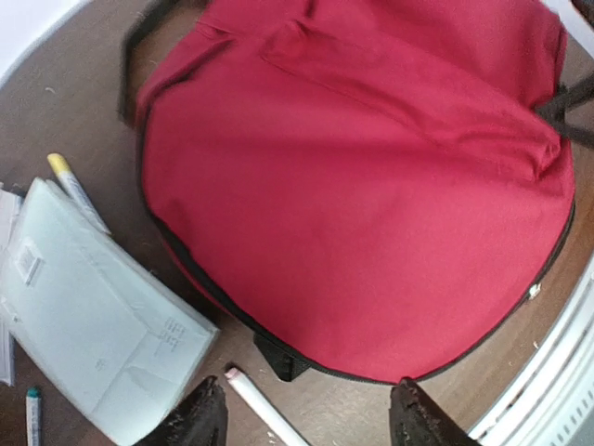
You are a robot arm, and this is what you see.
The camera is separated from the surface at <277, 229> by 17.1 centimeters.
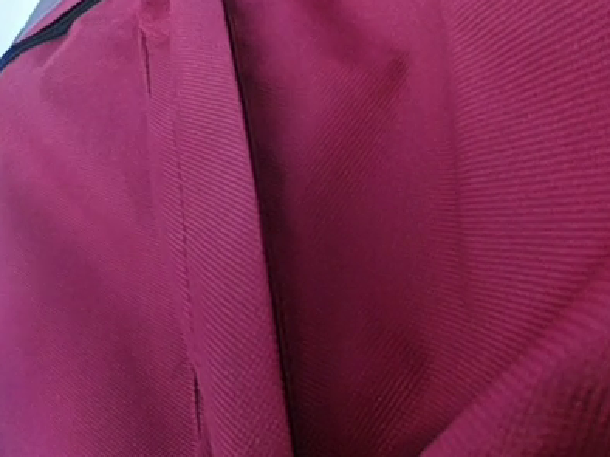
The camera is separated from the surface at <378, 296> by 13.1 centimeters.
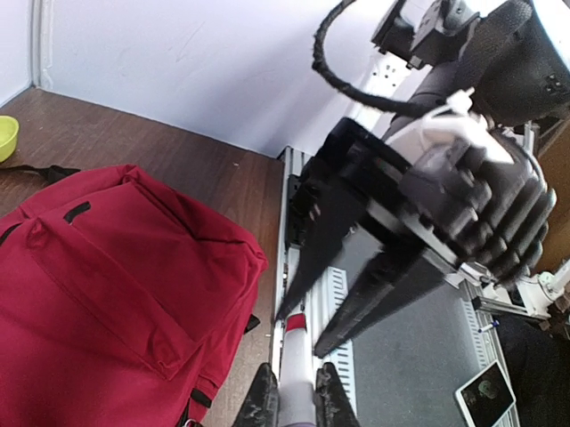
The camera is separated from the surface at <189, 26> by 51.5 centimeters.
